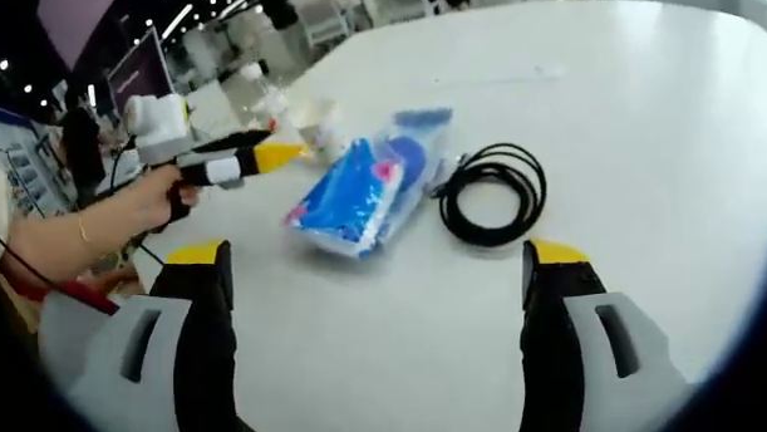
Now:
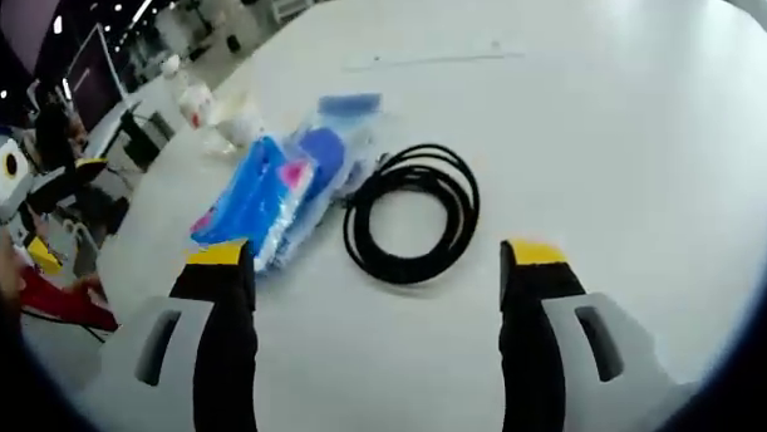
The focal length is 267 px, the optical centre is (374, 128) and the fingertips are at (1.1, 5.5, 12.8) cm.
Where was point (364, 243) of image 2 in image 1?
[458, 222]
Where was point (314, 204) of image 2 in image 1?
[407, 194]
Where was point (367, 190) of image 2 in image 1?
[454, 181]
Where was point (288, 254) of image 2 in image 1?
[388, 234]
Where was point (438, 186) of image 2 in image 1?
[511, 177]
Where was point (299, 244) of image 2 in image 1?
[397, 227]
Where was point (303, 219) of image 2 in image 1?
[398, 206]
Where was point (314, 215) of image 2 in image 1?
[408, 203]
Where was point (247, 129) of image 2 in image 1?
[331, 135]
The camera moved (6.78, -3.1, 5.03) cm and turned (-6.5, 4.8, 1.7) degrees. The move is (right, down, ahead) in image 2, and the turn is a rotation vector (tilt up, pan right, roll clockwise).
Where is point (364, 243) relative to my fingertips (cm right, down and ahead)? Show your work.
Match in image 1: (458, 222)
Lens distortion: too large to triangulate
Depth by eye ≈ 18.6 cm
Right of the camera ≈ -0.7 cm
Down from the camera ≈ 8.6 cm
Offset = (right, down, depth) − fingertips = (-0.7, 8.6, 18.6) − (1.1, 5.5, 12.8) = (-1.8, 3.1, 5.8) cm
If I closed now, would that point be between the fingertips? no
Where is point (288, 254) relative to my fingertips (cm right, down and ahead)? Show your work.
Match in image 1: (388, 234)
Lens distortion: too large to triangulate
Depth by eye ≈ 19.8 cm
Right of the camera ≈ -7.2 cm
Down from the camera ≈ 10.6 cm
Offset = (right, down, depth) − fingertips = (-7.2, 10.6, 19.8) − (1.1, 5.5, 12.8) = (-8.3, 5.1, 7.0) cm
If I closed now, would that point be between the fingertips? no
